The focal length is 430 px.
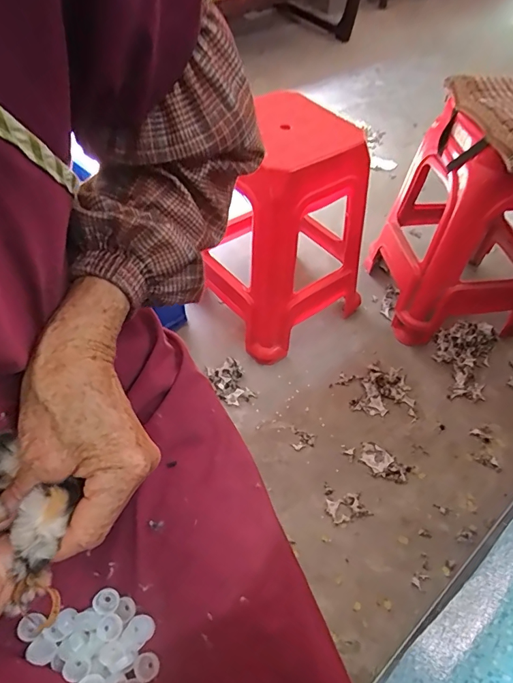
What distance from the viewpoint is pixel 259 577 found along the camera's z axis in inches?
10.94

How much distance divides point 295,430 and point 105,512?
83.8 cm

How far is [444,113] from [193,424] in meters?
1.17

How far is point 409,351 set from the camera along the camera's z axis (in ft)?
4.01

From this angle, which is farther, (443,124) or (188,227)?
(443,124)

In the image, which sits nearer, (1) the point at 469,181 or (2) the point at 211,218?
(2) the point at 211,218

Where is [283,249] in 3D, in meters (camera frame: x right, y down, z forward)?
(0.061, -0.196, 0.970)

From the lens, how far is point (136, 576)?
11.04 inches

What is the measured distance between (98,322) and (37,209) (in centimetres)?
6.8

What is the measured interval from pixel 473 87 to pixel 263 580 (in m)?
1.28

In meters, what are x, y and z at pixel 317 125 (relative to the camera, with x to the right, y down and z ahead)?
(0.140, -0.471, 1.013)

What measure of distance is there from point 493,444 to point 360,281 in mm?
638

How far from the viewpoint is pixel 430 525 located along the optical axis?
863 mm

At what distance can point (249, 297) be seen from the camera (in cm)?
109.6

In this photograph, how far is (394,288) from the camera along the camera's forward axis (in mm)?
1396

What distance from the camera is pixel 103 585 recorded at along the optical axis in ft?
0.94

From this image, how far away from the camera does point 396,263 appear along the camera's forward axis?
1.31 m

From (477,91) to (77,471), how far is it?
1.24 metres

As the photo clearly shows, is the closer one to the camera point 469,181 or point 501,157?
point 501,157

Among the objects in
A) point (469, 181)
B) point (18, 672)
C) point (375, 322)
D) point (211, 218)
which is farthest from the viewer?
point (375, 322)

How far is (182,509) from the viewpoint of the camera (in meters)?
0.29

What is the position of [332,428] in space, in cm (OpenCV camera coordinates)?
(19.0, 22.0, 104.0)

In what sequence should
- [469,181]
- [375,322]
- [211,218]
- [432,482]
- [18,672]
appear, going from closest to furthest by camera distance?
[18,672] → [211,218] → [432,482] → [469,181] → [375,322]
